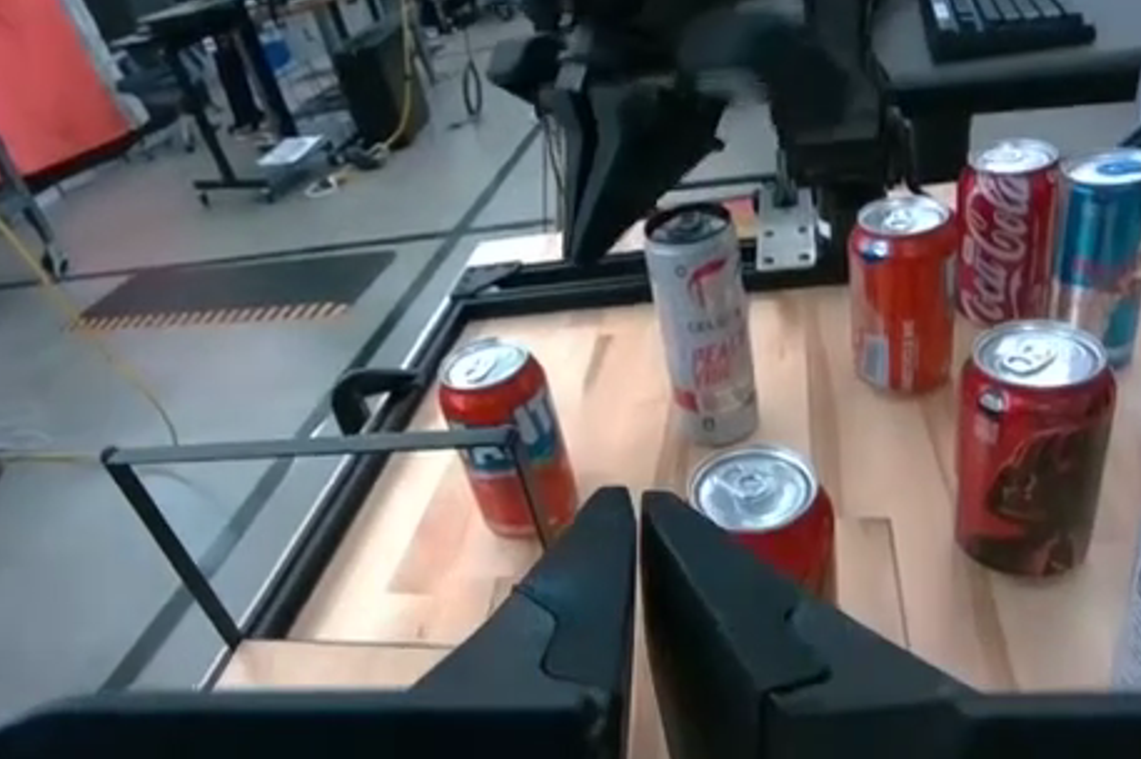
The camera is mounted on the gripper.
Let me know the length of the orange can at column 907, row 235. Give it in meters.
About 0.131 meters.
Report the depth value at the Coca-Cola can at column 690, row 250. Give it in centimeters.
The depth is 47.8 centimeters.
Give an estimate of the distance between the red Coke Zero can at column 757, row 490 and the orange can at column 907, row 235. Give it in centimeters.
That's roughly 24.5 centimeters.
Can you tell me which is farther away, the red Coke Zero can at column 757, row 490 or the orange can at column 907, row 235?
The orange can lies farther out.
